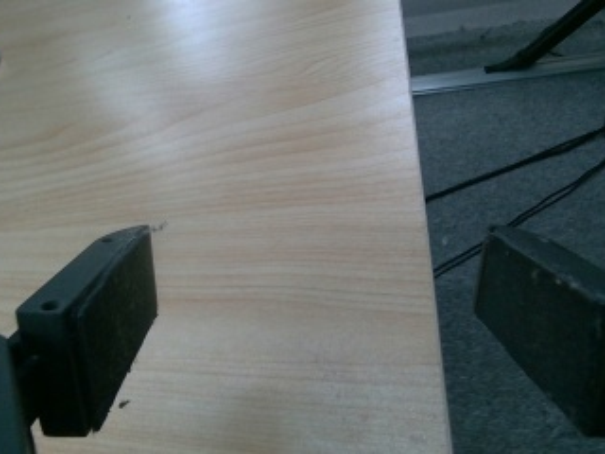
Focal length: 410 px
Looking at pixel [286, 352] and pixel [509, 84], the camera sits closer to pixel [286, 352].
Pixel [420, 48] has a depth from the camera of 145.0 centimetres.
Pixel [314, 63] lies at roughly 22.8 centimetres from the camera.
